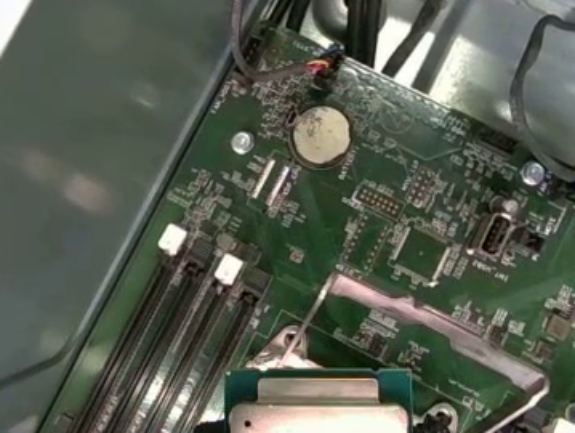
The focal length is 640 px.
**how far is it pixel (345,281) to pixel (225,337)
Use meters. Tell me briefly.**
My estimate is 0.045m.

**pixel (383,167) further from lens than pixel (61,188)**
yep

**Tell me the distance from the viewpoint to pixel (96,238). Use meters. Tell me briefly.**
0.182m or so.

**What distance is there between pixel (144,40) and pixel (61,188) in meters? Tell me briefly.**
Around 0.037m.

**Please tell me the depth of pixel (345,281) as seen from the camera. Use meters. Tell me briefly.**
Its depth is about 0.219m.

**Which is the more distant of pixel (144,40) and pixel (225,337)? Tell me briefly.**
That would be pixel (225,337).

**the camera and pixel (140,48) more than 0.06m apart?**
yep

